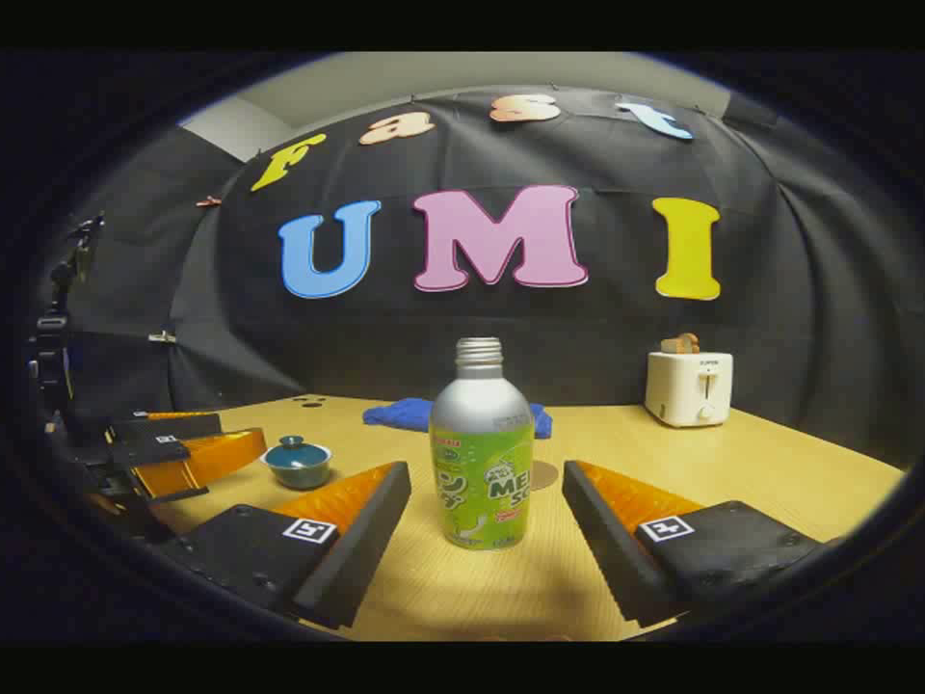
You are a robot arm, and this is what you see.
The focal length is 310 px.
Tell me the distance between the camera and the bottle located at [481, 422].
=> 16.8 cm
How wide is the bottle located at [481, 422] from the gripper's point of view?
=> 6.3 cm
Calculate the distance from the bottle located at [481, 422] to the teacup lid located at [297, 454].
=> 25.0 cm
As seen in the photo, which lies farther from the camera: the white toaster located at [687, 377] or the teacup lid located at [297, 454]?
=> The white toaster
